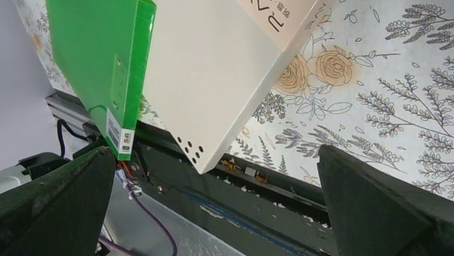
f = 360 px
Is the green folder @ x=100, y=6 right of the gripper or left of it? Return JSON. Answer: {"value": "left"}
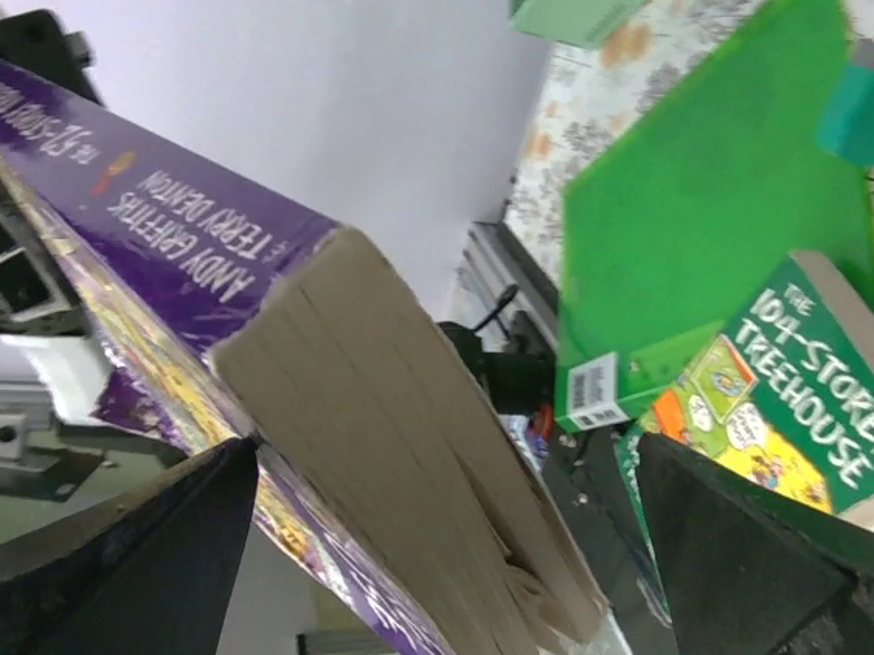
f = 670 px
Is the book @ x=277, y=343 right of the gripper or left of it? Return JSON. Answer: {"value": "left"}
